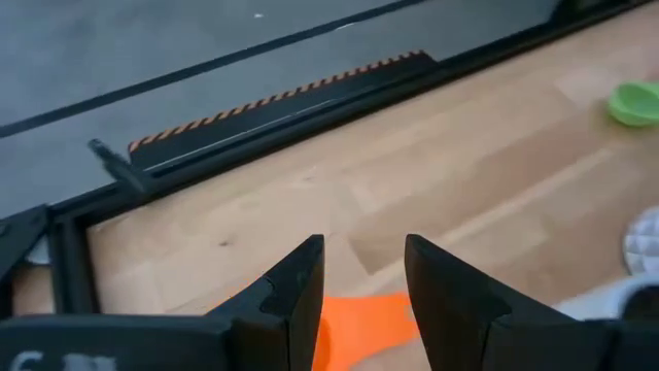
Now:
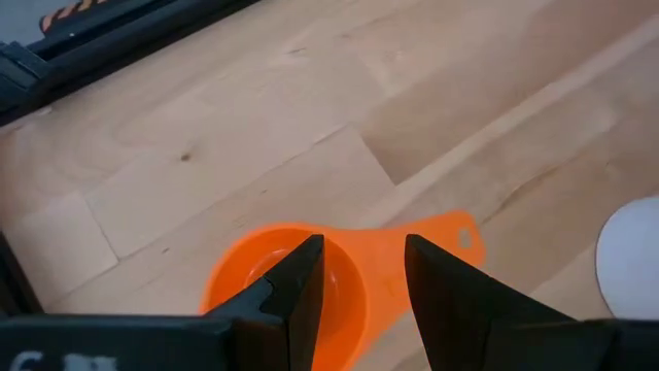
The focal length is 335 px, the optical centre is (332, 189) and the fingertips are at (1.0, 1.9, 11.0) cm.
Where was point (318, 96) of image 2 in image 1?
[320, 209]
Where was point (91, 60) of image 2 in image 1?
[179, 179]
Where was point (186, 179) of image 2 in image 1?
[223, 259]
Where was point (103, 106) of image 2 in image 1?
[180, 207]
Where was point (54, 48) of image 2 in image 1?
[160, 172]
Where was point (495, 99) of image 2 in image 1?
[447, 218]
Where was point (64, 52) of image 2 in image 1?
[165, 174]
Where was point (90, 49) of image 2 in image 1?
[180, 173]
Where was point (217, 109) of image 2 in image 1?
[251, 213]
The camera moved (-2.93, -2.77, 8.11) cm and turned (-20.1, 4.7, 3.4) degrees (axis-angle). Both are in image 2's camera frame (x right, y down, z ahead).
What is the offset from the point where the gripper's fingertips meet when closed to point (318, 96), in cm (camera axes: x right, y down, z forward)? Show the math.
In image 1: (320, 209)
Lens distortion: small
Corrected for the turn = (320, 209) rotated by (20.1, -4.7, -3.4) degrees = (289, 90)
Parallax in x = 289 - 318 = -29 px
Pixels from centre = 289 - 332 = -43 px
Depth = (focal length · move right - pixels from centre · move ahead) / parallax = (335 · (-2.93) - (-43) · 8.11) / (-29) = (-981.55 - (-348.73)) / (-29) = -632.82 / (-29) = 21.8 cm
Right of the camera = (x - centre x) · depth / focal length = (318 - 332) · 21.8 / 335 = -0.9 cm
Down from the camera = (y - centre y) · depth / focal length = (96 - 189) · 21.8 / 335 = -6.1 cm
From the fingertips = (right, down, depth) - fingertips = (-0.9, -6.1, 21.8) - (1.0, 1.9, 11.0) = (-1.9, -8.0, 10.8) cm
If I closed now, would that point be between the fingertips? no
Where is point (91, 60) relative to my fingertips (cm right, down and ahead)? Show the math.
In image 1: (179, 179)
Lens distortion: small
Corrected for the turn = (179, 179) rotated by (20.1, -4.7, -3.4) degrees = (127, 63)
Parallax in x = 127 - 91 = 36 px
Pixels from centre = 127 - 332 = -205 px
Depth = (focal length · move right - pixels from centre · move ahead) / parallax = (335 · (-2.93) - (-205) · 8.11) / 36 = (-981.55 - (-1662.55)) / 36 = 681 / 36 = 18.9 cm
Right of the camera ≈ -13.9 cm
Down from the camera ≈ -7.4 cm
From the fingertips = (right, down, depth) - fingertips = (-13.9, -7.4, 18.9) - (1.0, 1.9, 11.0) = (-14.9, -9.3, 7.9) cm
If I closed now, would that point be between the fingertips? no
